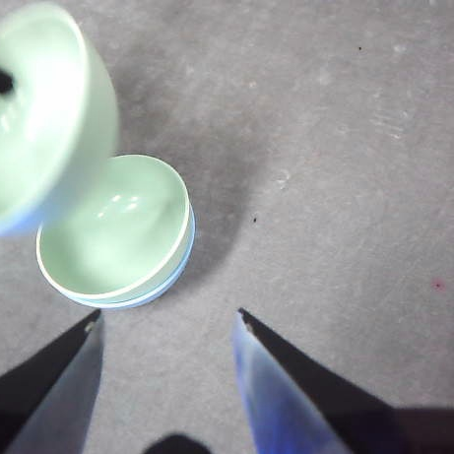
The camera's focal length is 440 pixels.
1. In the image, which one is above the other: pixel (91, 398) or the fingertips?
the fingertips
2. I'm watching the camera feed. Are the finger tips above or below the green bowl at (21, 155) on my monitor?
below
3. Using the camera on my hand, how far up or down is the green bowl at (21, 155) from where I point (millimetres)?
up 11
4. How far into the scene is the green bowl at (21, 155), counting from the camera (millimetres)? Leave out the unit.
316
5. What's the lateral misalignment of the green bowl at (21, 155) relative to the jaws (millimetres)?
left 105
